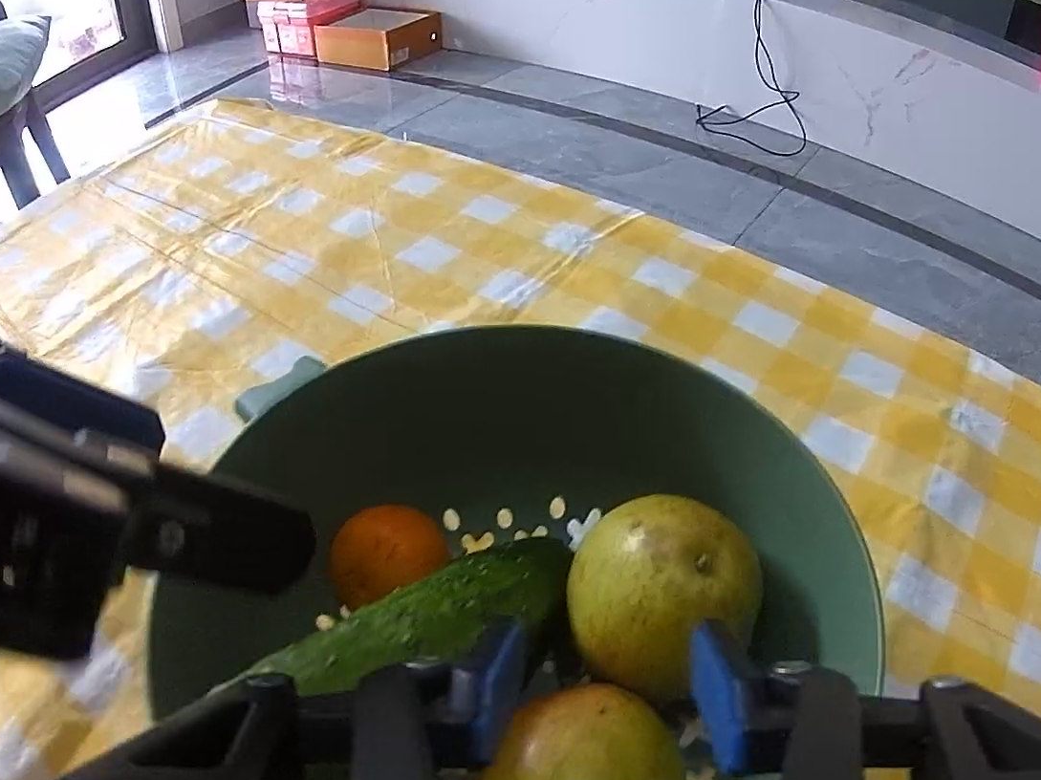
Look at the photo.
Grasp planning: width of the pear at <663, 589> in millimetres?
roughly 56 millimetres
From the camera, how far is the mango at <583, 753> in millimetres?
roughly 167 millimetres
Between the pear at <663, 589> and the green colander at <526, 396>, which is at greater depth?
the green colander
